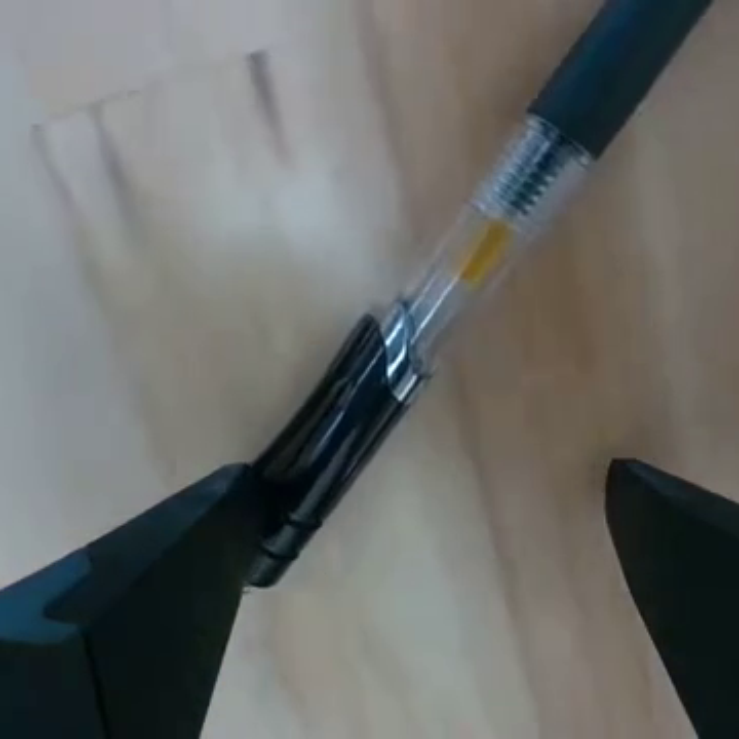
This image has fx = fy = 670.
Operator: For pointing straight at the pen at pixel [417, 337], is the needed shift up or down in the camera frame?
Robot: up
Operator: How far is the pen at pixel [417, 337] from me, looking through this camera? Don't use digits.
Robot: nine centimetres
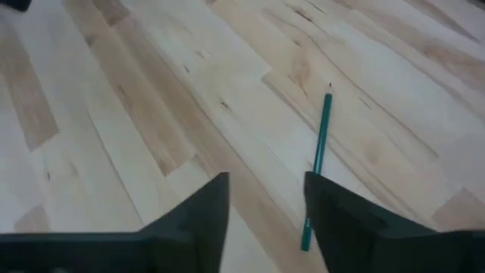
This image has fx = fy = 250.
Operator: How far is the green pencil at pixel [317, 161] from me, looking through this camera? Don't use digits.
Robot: twenty-five centimetres
